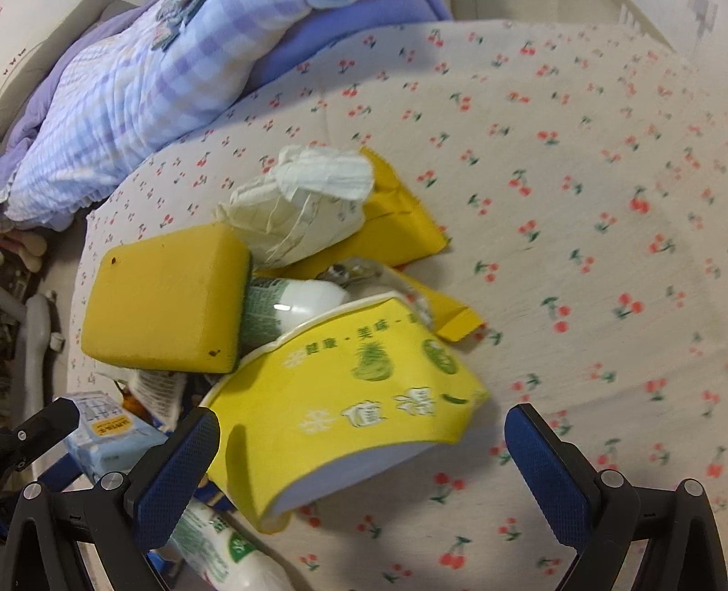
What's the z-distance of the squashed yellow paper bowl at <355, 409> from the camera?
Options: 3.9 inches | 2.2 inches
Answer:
3.9 inches
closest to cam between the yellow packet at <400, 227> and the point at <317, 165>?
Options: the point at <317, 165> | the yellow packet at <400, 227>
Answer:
the point at <317, 165>
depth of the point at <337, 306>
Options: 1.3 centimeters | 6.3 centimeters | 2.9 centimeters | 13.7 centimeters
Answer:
13.7 centimeters
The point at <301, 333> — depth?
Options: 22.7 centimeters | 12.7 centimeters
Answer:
12.7 centimeters
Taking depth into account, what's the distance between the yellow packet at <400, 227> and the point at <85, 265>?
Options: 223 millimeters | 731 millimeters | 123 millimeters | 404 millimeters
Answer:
404 millimeters
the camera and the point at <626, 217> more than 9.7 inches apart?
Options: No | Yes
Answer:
No
